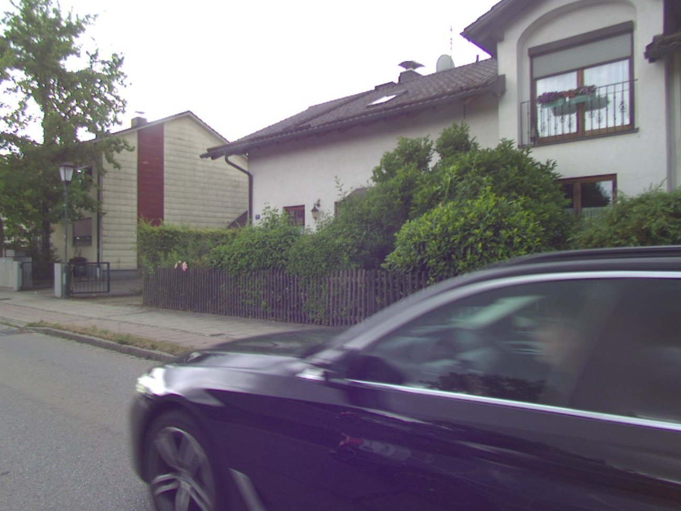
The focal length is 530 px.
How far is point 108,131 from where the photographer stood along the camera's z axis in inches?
811

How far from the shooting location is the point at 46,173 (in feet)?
66.1

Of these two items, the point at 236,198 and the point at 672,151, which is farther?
the point at 236,198

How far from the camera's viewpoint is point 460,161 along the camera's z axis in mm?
9064

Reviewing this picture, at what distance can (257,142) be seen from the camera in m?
15.7

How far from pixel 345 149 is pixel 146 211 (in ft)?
47.6

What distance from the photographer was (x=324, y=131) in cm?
1434

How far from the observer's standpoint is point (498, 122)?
12.1 metres

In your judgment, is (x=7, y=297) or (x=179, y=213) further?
(x=179, y=213)

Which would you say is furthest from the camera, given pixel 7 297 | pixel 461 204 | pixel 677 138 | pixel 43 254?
pixel 43 254

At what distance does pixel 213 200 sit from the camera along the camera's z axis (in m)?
28.8

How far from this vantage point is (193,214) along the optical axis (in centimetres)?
2774

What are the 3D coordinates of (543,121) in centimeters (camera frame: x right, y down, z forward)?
(438, -283, 1169)

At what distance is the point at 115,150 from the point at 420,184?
54.2 ft

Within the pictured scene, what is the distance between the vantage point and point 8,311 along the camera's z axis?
43.4 ft

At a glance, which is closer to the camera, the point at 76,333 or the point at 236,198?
the point at 76,333

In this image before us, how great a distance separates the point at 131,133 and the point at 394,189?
19.4m

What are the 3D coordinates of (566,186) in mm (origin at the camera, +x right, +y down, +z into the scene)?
(4197, -1253, 10160)

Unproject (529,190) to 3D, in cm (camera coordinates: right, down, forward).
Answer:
(314, -107, 909)

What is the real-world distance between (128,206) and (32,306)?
11.5 m

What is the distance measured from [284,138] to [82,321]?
23.4 feet

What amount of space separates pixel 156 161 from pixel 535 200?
2150 centimetres

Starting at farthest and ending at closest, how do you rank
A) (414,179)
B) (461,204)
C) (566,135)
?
1. (566,135)
2. (414,179)
3. (461,204)
